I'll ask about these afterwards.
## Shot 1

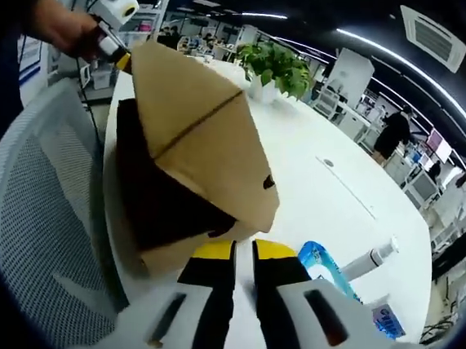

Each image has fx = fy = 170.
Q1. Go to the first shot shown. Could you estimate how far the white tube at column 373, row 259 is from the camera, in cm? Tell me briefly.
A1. The camera is 16.5 cm from the white tube at column 373, row 259.

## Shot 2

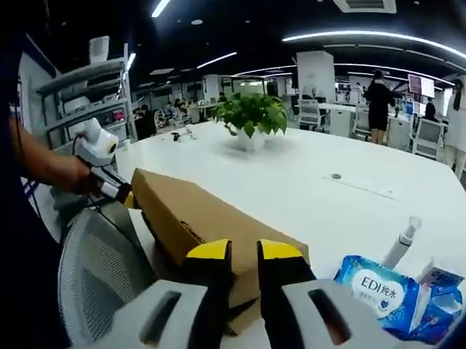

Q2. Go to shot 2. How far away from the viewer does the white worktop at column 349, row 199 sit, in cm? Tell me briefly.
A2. The depth is 40.7 cm.

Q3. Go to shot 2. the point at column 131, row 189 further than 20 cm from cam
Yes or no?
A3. Yes.

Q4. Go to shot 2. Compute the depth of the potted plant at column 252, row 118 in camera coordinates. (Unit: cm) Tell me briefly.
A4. 74.3 cm from the camera.

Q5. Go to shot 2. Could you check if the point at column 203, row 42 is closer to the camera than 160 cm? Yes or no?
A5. No.

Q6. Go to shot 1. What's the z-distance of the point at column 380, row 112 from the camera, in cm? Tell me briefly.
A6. The point at column 380, row 112 sits about 371.6 cm away.

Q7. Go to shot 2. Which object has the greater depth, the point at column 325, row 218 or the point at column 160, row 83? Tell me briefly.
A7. the point at column 160, row 83

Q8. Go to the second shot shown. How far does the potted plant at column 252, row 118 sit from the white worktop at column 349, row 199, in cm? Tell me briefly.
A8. approx 53.0 cm

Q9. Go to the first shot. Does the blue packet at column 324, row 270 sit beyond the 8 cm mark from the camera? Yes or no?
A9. Yes.

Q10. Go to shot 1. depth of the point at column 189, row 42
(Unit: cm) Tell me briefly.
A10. It's roughly 474.0 cm from the lens.

